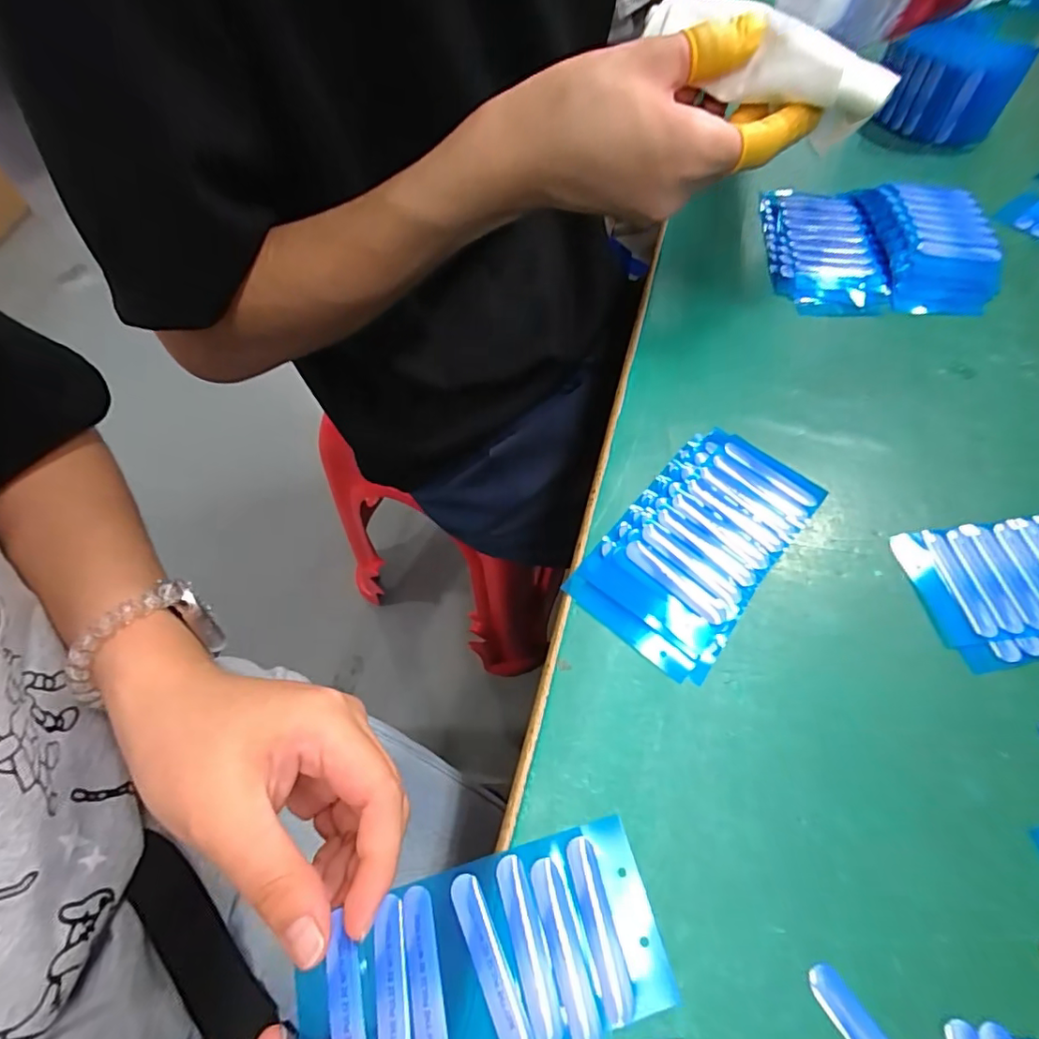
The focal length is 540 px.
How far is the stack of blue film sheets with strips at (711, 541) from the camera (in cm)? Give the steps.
Edge pixels: (757, 447), (627, 644)
Actual size ≈ 11.1 cm
Size in the image = √((757 - 627)² + (644 - 447)²) = 236 px
Depth = focal length · actual size / size in the image = 540 · 11.1 / 236 = 25.4 cm
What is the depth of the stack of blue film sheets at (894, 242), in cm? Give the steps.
Edge pixels: (765, 251), (1001, 251)
Actual size ≈ 15.9 cm
Size in the image = 1001 - 765 = 236 px
Depth = focal length · actual size / size in the image = 540 · 15.9 / 236 = 36.4 cm
